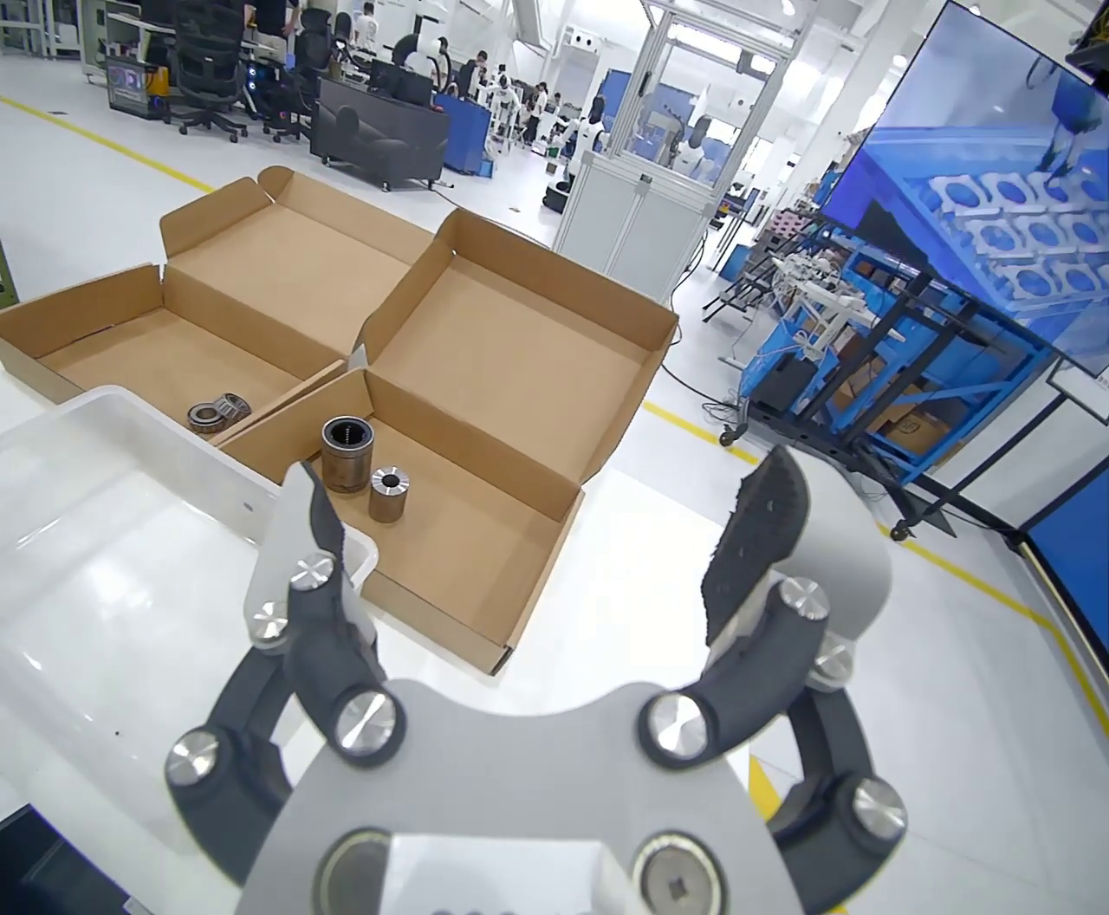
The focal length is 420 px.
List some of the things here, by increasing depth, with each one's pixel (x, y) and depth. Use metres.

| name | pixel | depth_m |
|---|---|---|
| metal cylinder | [390, 486] | 0.435 |
| metal cylinder | [347, 442] | 0.447 |
| metal bearing | [204, 418] | 0.452 |
| metal bearing | [234, 408] | 0.452 |
| open cardboard box | [504, 373] | 0.512 |
| open cardboard box | [265, 291] | 0.542 |
| white humanoid robot | [689, 159] | 2.460 |
| black office chair | [207, 68] | 2.506 |
| black office chair | [313, 47] | 2.699 |
| white humanoid robot | [589, 131] | 3.860 |
| white humanoid robot | [504, 103] | 4.981 |

